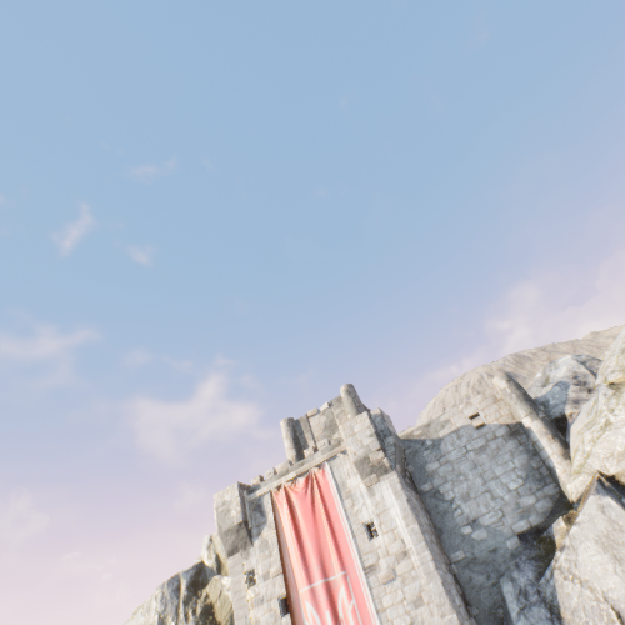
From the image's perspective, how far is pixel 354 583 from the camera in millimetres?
15414

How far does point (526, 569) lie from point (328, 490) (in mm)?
8393

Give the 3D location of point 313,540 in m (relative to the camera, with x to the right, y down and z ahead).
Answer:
(0.08, 9.82, 16.95)

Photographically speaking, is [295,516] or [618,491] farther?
[295,516]

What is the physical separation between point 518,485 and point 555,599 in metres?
4.26

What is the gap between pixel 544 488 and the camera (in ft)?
54.0

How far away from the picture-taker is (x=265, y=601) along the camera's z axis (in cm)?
1681

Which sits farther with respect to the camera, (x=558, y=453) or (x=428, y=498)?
(x=428, y=498)

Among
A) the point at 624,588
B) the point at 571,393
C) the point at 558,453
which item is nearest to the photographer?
the point at 624,588

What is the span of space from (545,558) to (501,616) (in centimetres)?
285

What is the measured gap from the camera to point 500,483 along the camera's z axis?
56.9 feet

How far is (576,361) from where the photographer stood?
19.3 m

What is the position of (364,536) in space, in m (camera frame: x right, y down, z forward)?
(2.18, 9.28, 16.19)

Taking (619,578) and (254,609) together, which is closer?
(619,578)

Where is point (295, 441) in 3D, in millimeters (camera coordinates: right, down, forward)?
(-1004, 8491, 25854)

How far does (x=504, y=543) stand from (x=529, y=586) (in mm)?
1745

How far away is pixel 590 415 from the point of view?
618 inches

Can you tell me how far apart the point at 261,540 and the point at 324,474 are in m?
4.14

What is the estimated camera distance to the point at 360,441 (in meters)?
17.9

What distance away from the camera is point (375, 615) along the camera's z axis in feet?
47.6

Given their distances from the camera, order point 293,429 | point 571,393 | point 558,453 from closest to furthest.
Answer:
point 558,453
point 571,393
point 293,429

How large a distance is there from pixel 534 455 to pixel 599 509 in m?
3.98

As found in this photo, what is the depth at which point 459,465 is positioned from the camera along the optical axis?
60.9 ft
